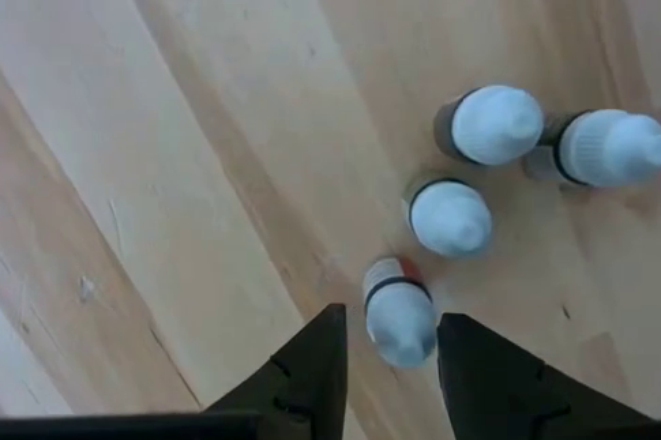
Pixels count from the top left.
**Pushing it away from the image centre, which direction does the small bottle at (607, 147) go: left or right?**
Right.

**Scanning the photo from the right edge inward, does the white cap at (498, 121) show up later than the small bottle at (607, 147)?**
Yes.

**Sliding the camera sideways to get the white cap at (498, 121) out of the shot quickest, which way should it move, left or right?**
Left.

